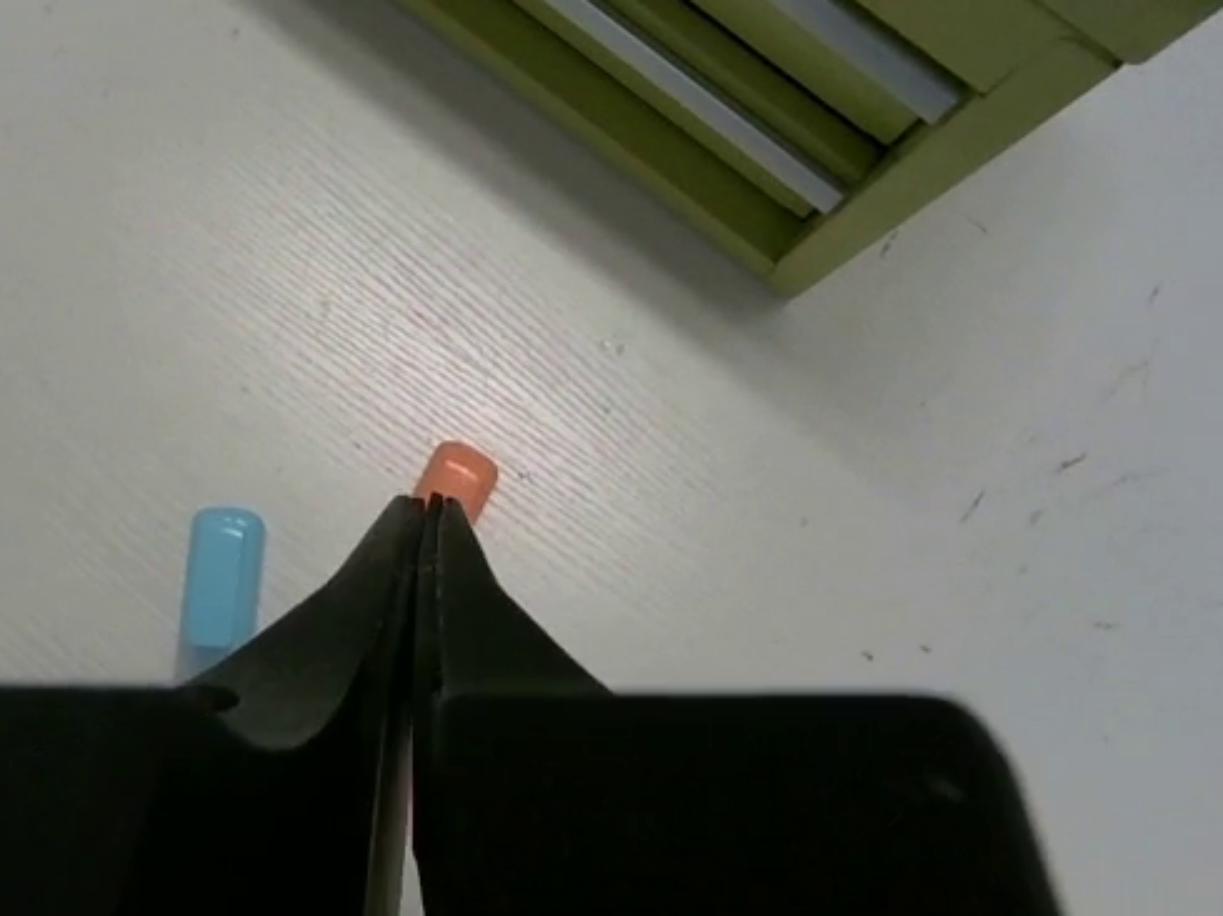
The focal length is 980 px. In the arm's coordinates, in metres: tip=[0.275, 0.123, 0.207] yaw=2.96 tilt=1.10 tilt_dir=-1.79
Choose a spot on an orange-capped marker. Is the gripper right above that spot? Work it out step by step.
Orange-capped marker: pixel (458, 471)
Spot straight below the gripper: (410, 576)
Error right in the image ≈ 0.016 m
Error up in the image ≈ 0.034 m
Image right, in the arm's axes = (cos(yaw), sin(yaw)) = (cos(2.96), sin(2.96)) = (-0.984, 0.181)
Image up, in the arm's axes = (-sin(yaw), cos(yaw)) = (-0.181, -0.984)
Move = error right × image right + error up × image up = 0.016 × (-0.984, 0.181) + 0.034 × (-0.181, -0.984) = (-0.022, -0.031) m
Goal = tip + move = (0.275, 0.123) + (-0.022, -0.031) = (0.253, 0.092) m
Distance to move = √((-0.022)² + (-0.031)²) = 0.038 m
Lined up (within 0.02 m)? 0.038 ≥ 0.02, so no
